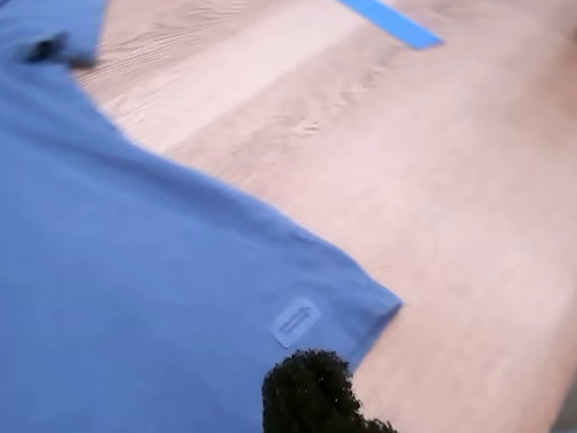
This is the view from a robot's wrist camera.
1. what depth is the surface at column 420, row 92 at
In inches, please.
15.9
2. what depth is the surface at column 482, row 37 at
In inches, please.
17.9
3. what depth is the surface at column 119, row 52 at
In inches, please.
14.2
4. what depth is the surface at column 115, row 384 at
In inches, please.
9.2
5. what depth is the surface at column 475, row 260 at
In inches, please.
13.3
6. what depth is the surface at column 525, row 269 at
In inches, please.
13.5
